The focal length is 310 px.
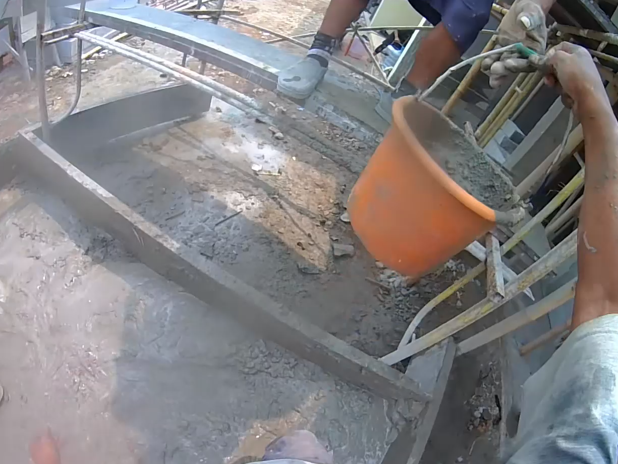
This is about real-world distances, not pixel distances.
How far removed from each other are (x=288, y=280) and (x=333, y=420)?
0.70 meters

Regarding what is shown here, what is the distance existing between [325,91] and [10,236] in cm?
147.3

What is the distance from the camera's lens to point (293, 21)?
3696mm

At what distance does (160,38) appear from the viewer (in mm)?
796

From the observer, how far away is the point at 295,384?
111.5cm

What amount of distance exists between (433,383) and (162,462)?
3.629ft

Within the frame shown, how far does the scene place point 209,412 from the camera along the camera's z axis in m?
0.96

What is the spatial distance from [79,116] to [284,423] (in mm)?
1668

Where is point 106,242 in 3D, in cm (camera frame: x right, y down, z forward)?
(-89.3, 3.2, 117.1)

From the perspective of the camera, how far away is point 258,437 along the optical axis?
943mm

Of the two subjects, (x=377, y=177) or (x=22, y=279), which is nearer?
(x=377, y=177)

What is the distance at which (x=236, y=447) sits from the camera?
0.89 m

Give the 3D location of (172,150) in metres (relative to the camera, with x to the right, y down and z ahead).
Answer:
(-0.806, -0.497, 1.693)

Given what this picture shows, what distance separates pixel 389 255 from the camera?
0.44 m

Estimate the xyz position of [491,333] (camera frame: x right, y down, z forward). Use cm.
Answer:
(77.4, 40.8, 109.2)

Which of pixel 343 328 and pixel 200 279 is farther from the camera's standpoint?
pixel 343 328

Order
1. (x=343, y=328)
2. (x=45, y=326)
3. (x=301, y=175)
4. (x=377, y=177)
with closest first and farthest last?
(x=377, y=177) < (x=45, y=326) < (x=343, y=328) < (x=301, y=175)

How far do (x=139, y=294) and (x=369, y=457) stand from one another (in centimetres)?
114.0

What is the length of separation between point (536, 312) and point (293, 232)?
1.26m

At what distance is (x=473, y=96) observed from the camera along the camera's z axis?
194.5 cm

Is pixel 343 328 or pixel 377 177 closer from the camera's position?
pixel 377 177

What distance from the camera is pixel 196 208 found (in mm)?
1534

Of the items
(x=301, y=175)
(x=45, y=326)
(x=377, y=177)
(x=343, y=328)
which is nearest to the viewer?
(x=377, y=177)
